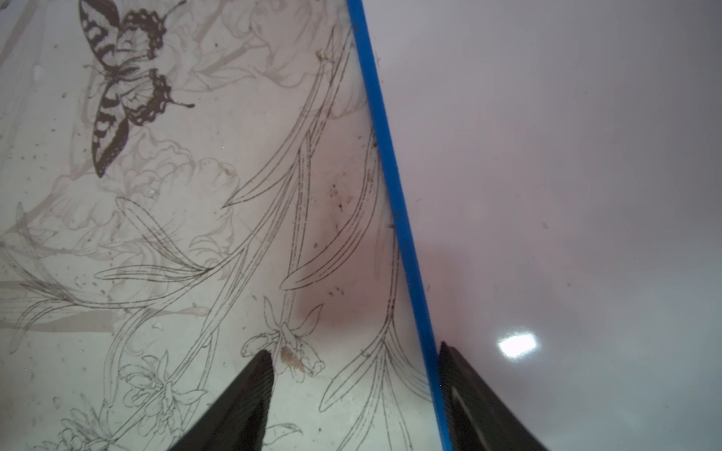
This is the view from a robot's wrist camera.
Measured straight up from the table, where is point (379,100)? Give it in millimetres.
Approximately 0 millimetres
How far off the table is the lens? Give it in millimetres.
Approximately 105 millimetres
